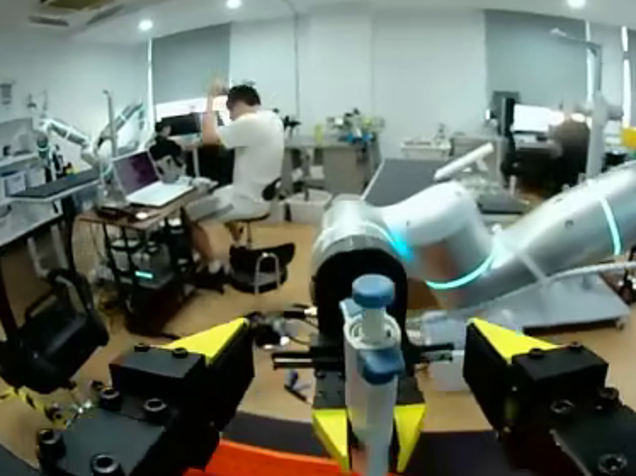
Query: Which lies at a shorter distance from the camera: pixel column 165, row 330 or pixel column 555, row 158?
Result: pixel column 165, row 330
Query: What depth would a depth sensor at the camera report for pixel column 107, row 0, in m? Digits only.
Result: 2.88
Query: Could you work out the distance between pixel column 186, row 226 and pixel column 555, row 158, in m? Digits only.
Result: 4.02
Query: Which of these two is further from the camera: pixel column 264, row 0, pixel column 186, row 226?
Result: pixel column 264, row 0
Query: the camera and pixel column 237, row 459 more than 0.8 m apart? Return a boolean.
Result: False
